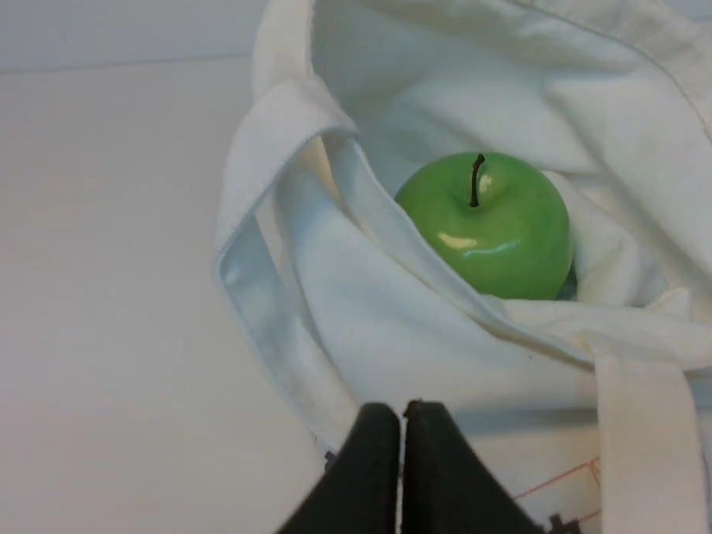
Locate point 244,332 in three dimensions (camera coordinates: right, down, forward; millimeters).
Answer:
(-33, 19, 210)

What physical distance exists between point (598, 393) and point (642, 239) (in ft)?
0.449

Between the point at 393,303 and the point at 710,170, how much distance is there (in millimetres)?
153

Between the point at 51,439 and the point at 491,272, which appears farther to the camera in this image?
the point at 51,439

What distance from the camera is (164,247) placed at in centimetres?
37.8

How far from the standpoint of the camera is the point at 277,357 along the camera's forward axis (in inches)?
8.56

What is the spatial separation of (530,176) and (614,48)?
71 millimetres

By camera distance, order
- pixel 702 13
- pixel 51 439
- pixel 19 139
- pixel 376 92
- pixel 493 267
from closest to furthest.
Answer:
1. pixel 493 267
2. pixel 51 439
3. pixel 376 92
4. pixel 19 139
5. pixel 702 13

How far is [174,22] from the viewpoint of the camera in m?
0.519

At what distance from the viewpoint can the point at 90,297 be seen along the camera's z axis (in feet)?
1.159

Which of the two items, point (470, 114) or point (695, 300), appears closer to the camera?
point (695, 300)

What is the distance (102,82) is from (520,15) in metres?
0.339

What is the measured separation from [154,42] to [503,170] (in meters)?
0.348

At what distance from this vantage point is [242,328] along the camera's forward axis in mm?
210

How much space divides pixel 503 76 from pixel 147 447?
8.79 inches

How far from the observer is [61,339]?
333mm

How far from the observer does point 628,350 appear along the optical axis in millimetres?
209

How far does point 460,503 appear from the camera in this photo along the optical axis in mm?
82

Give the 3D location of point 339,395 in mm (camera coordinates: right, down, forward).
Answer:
(-5, 40, 220)

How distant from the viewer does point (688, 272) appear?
0.932 feet

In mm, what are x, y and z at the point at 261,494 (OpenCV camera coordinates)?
(-35, 86, 268)

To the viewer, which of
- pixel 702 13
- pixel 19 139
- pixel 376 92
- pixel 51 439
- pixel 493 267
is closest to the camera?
pixel 493 267

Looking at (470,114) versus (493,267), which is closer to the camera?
(493,267)
